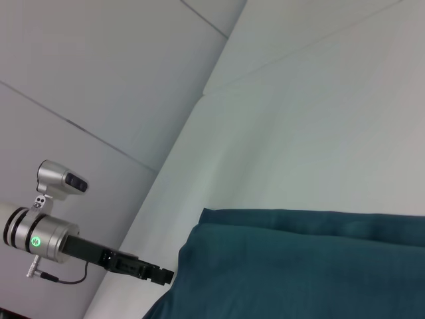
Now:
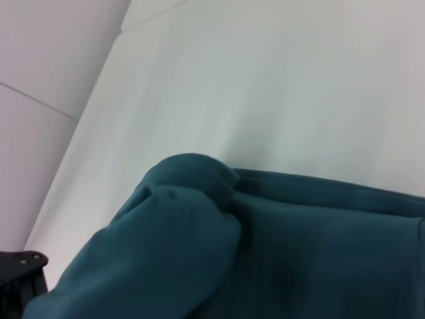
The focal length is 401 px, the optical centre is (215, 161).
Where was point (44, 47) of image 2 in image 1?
[135, 105]
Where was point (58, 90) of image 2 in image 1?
[143, 144]
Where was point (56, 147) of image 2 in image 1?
[137, 196]
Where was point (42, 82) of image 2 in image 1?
[131, 136]
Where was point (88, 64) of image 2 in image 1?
[172, 122]
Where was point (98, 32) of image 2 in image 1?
[183, 94]
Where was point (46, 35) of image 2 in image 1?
[138, 95]
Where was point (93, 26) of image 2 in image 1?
[179, 88]
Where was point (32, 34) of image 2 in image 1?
[126, 94]
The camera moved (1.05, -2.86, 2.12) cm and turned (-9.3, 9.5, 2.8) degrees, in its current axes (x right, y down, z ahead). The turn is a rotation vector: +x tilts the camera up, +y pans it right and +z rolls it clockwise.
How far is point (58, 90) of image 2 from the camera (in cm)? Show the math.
Match in image 1: (143, 144)
Lens distortion: small
Without the rotation = (143, 144) rotated by (9.3, -9.5, -2.8) degrees = (67, 81)
Disparity in x = 67 - 58 = 9 px, too small to triangulate
Depth ≈ 92.5 cm
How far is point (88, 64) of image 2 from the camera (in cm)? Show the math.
Match in image 1: (172, 122)
Lens distortion: small
Without the rotation = (172, 122) rotated by (9.3, -9.5, -2.8) degrees = (97, 56)
Disparity in x = 97 - 88 = 9 px, too small to triangulate
Depth ≈ 95.5 cm
